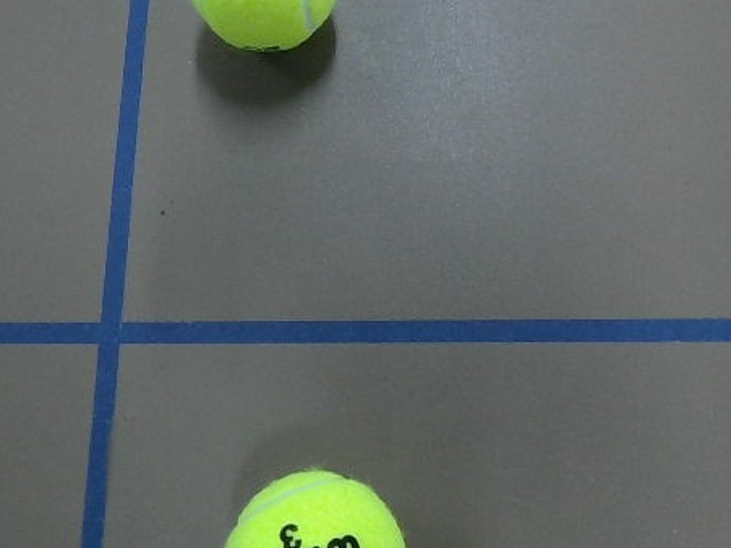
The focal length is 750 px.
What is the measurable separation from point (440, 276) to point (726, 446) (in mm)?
141

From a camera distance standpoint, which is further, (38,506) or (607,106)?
(607,106)

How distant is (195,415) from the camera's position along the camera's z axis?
0.34 meters

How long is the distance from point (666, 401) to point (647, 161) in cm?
10.9

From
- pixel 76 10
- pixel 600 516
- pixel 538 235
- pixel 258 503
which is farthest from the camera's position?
pixel 76 10

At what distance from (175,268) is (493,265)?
0.15m

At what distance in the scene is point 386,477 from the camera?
33.0 centimetres

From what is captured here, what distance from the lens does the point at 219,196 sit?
1.169 ft

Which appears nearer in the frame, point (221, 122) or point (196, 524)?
point (196, 524)

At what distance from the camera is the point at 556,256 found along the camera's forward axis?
1.129ft

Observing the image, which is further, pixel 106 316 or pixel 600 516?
pixel 106 316

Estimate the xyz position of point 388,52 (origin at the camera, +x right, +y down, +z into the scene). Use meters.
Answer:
(0.011, -0.109, 0.366)

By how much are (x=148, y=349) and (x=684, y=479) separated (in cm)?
24.2

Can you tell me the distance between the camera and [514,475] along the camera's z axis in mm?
328

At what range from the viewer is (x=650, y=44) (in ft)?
1.18

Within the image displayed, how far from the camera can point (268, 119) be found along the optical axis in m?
0.36

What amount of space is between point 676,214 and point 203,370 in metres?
0.23

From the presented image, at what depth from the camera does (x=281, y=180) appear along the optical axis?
1.169 feet

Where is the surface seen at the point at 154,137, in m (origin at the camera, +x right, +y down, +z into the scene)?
(-0.104, -0.068, 0.363)

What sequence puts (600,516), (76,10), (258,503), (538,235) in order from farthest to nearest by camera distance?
(76,10) > (538,235) > (600,516) > (258,503)

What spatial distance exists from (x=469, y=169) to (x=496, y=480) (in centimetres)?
14.1

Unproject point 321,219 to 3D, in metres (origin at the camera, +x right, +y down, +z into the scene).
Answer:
(-0.021, -0.026, 0.352)

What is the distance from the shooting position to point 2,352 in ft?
1.14
